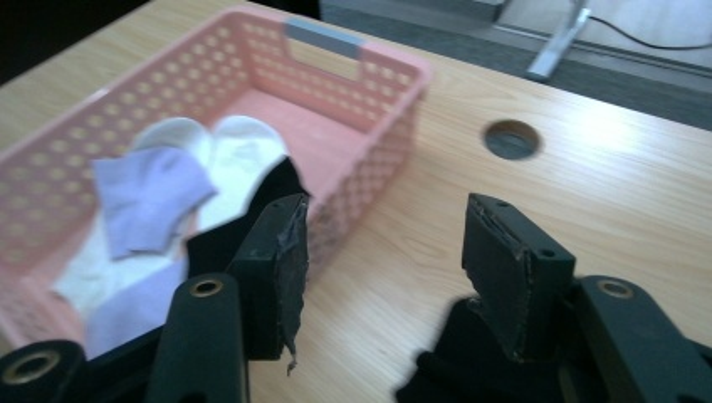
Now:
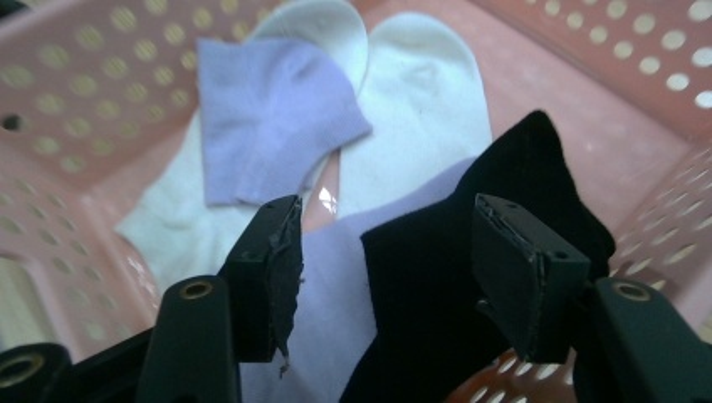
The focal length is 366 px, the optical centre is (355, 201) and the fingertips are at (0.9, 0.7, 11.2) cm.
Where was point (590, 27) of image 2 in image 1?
[339, 101]
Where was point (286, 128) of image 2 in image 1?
[158, 201]
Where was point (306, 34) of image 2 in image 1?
[168, 142]
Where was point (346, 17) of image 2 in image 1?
[193, 127]
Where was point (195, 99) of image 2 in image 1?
[97, 197]
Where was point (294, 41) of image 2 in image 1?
[160, 147]
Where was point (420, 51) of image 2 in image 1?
[246, 136]
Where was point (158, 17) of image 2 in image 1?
[62, 153]
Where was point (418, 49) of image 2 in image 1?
[245, 135]
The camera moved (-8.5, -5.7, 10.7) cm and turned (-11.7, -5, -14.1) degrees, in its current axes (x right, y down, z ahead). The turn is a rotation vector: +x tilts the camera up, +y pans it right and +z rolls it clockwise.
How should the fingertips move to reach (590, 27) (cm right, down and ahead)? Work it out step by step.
Match in image 1: (339, 101)
Lens distortion: small
Without the rotation = (339, 101) rotated by (11.7, 5, 14.1) degrees = (407, 18)
Parallax in x = 407 − 590 = -183 px
Pixels from centre = 407 − 355 = 52 px
Depth = (focal length × move right − pixels from centre × move ahead) / parallax = (366 × (-8.5) − 52 × 10.7) / (-183) = (-3111 − 556.4) / (-183) = -3667.4 / (-183) = 20.0 cm
Right of the camera = (x − centre x) × depth / focal length = (590 − 355) × 20.0 / 366 = 12.8 cm
Down from the camera = (y − centre y) × depth / focal length = (27 − 201) × 20.0 / 366 = -9.5 cm
Offset = (right, down, depth) − fingertips = (12.8, -9.5, 20.0) − (0.9, 0.7, 11.2) = (11.9, -10.2, 8.8) cm
Between the fingers? no
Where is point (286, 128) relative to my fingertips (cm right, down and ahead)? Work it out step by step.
Match in image 1: (158, 201)
Lens distortion: small
Without the rotation = (158, 201) rotated by (11.7, 5, 14.1) degrees = (206, 83)
Parallax in x = 206 − 286 = -80 px
Pixels from centre = 206 − 355 = -149 px
Depth = (focal length × move right − pixels from centre × move ahead) / parallax = (366 × (-8.5) − (-149) × 10.7) / (-80) = (-3111 − (-1594.3)) / (-80) = -1516.7 / (-80) = 19.0 cm
Right of the camera = (x − centre x) × depth / focal length = (286 − 355) × 19.0 / 366 = -3.6 cm
Down from the camera = (y − centre y) × depth / focal length = (128 − 201) × 19.0 / 366 = -3.8 cm
Offset = (right, down, depth) − fingertips = (-3.6, -3.8, 19.0) − (0.9, 0.7, 11.2) = (-4.5, -4.5, 7.8) cm
Between the fingers? no
